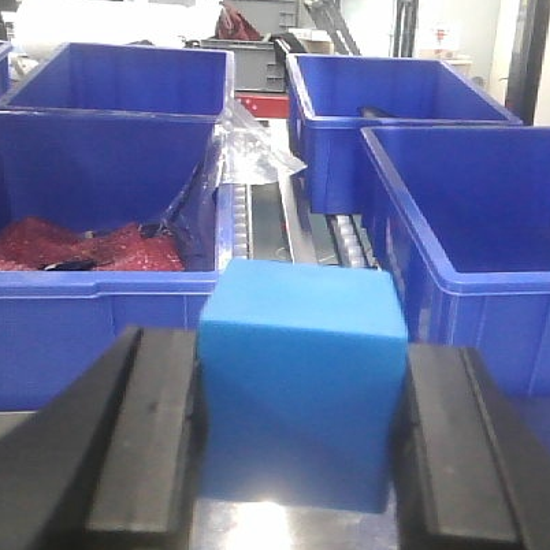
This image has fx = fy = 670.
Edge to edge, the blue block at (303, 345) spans 3.1 cm.
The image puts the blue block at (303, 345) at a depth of 10.4 cm.
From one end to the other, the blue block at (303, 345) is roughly 4.4 cm.
